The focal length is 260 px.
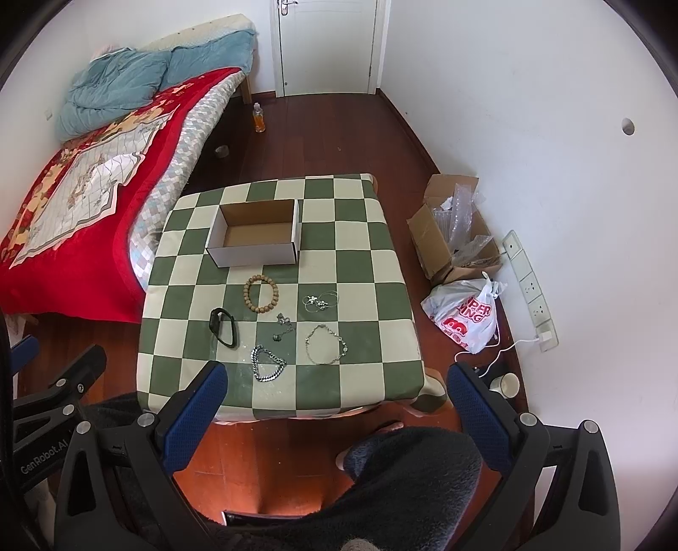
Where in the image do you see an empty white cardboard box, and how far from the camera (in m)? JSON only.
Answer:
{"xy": [254, 253], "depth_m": 0.475}

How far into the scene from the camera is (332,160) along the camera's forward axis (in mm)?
1355

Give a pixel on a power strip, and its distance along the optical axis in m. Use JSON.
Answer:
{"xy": [529, 289], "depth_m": 0.710}

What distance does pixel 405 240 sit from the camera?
1109mm

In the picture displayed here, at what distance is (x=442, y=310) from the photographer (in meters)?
0.838

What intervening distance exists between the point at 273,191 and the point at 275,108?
1681mm

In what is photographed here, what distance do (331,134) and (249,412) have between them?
5.419 feet

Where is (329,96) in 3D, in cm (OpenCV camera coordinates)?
(-6.5, -168.6, 185.8)

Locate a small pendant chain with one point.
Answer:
[283,327]

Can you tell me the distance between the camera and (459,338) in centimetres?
83.4

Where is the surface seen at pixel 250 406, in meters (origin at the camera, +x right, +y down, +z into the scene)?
(-0.143, 0.196, 0.385)

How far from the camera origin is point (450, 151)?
1.090m

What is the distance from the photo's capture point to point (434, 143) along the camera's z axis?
122.2 cm

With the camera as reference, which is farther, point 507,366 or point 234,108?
point 234,108

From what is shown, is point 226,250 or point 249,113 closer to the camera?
point 226,250

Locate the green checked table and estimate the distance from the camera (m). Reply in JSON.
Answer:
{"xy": [381, 271], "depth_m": 0.515}

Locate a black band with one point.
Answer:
(223, 327)

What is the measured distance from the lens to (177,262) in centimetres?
51.0

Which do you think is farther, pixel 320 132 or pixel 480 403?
pixel 320 132

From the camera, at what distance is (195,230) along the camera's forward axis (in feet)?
1.814

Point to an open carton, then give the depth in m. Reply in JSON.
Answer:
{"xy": [453, 237], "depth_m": 0.975}

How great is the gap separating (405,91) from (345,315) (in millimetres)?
1770

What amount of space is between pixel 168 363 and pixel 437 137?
150.5 cm
